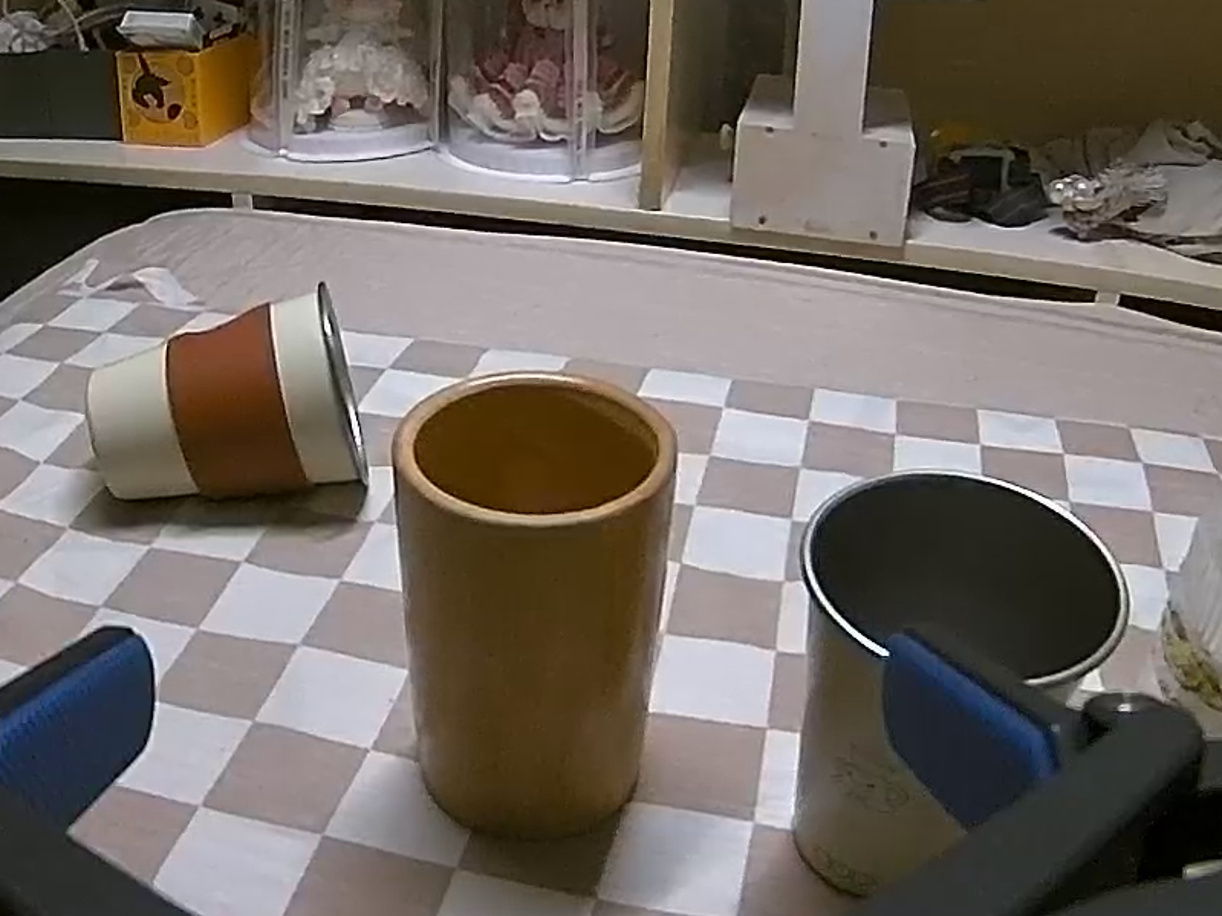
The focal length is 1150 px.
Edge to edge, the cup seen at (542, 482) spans 66 mm.
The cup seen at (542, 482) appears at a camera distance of 320 mm.
